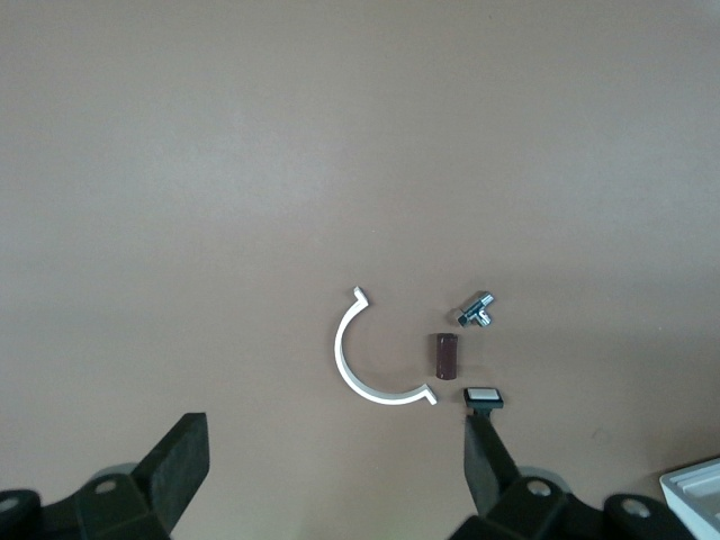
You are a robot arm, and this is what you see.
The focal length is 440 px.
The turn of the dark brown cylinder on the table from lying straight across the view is 89 degrees.
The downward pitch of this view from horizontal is 82 degrees.
